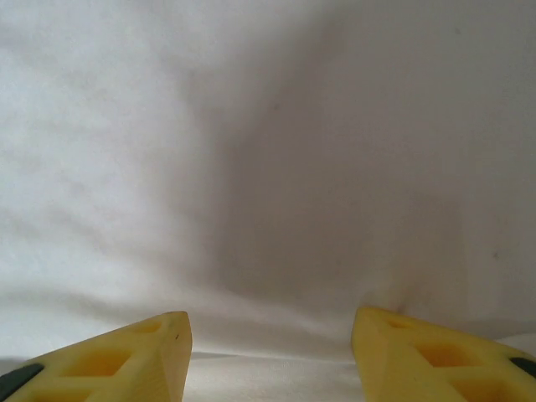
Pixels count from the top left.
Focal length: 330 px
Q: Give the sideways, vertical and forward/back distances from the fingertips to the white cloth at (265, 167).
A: 0 centimeters to the left, 4 centimeters up and 2 centimeters forward.
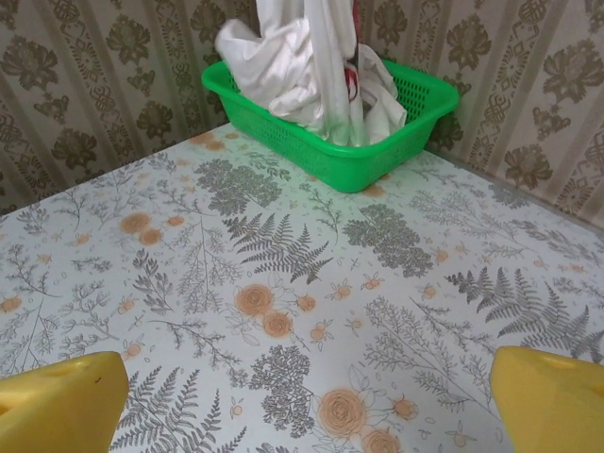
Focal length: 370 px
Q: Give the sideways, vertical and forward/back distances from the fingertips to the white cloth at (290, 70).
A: 2 centimeters to the left, 5 centimeters up and 42 centimeters forward.
